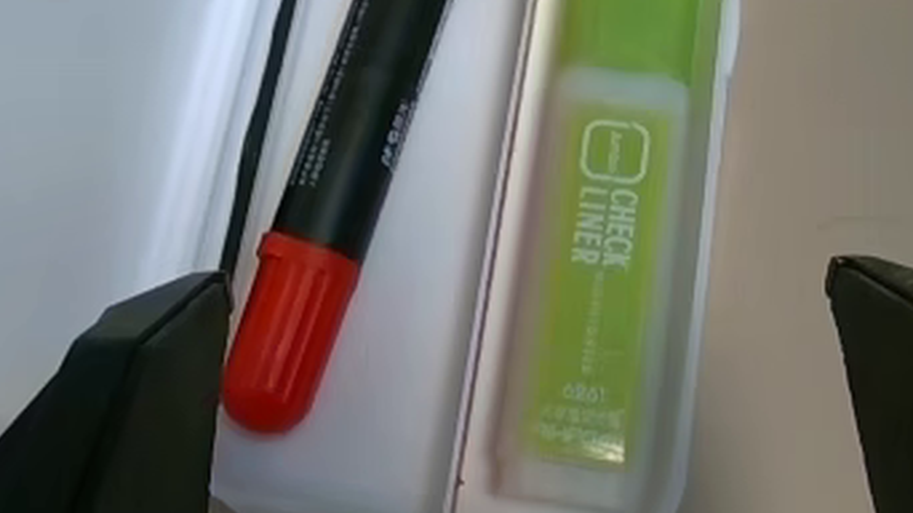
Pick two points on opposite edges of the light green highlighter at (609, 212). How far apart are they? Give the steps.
Actual size ≈ 2.5 cm
Edge pixels: (538, 204), (676, 220)
Apparent size = √((676 − 538)² + (220 − 204)²) = 139 px
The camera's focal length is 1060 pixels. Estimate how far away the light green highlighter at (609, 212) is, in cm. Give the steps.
Depth = focal length × actual size / apparent size = 1060 × 2.5 / 139 = 19.1 cm
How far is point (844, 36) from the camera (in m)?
0.210
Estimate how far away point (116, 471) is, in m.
0.088
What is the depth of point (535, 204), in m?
0.196
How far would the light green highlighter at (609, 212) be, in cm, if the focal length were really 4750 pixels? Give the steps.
Depth = focal length × actual size / apparent size = 4750 × 2.5 / 139 = 85.4 cm
